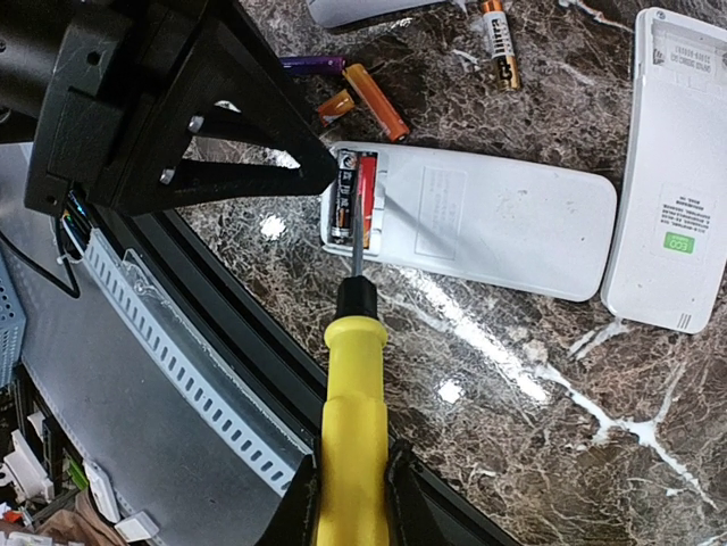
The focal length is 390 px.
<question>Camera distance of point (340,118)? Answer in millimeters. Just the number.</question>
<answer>184</answer>
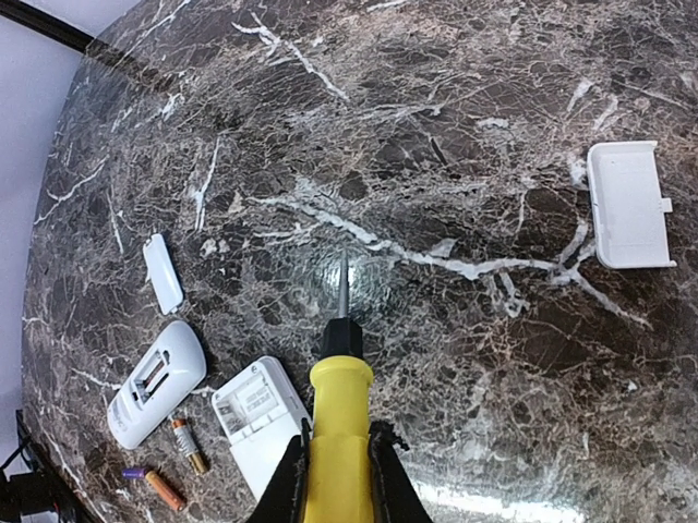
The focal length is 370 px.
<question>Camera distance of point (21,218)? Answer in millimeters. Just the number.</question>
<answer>484</answer>
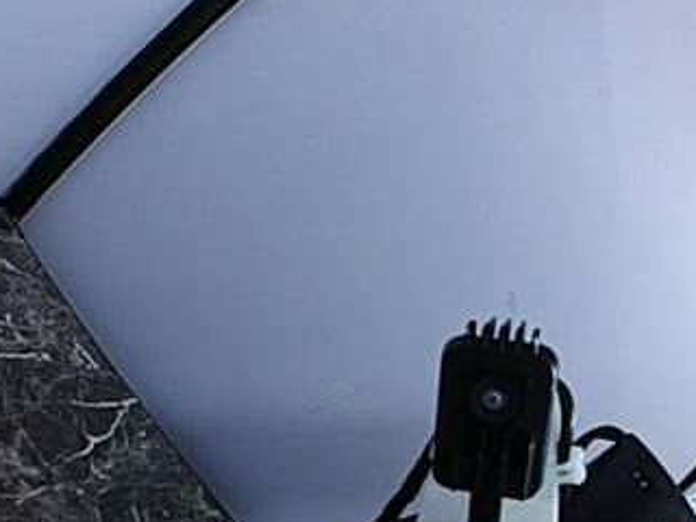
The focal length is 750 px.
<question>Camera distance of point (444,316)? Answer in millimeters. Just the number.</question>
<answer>822</answer>
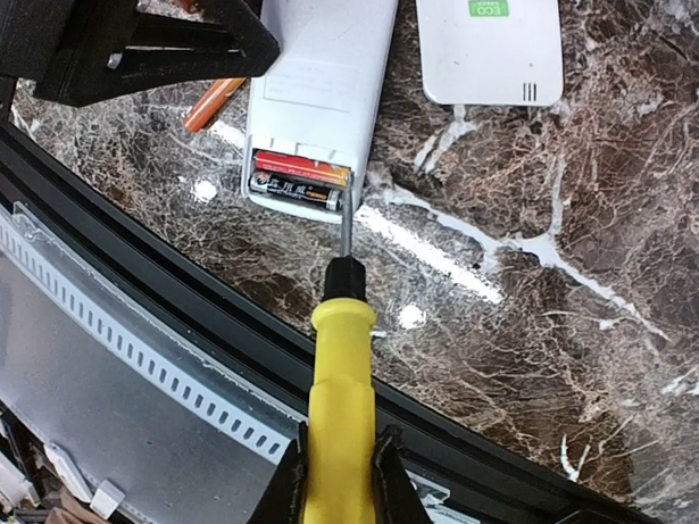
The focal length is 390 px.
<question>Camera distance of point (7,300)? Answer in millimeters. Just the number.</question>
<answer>294</answer>
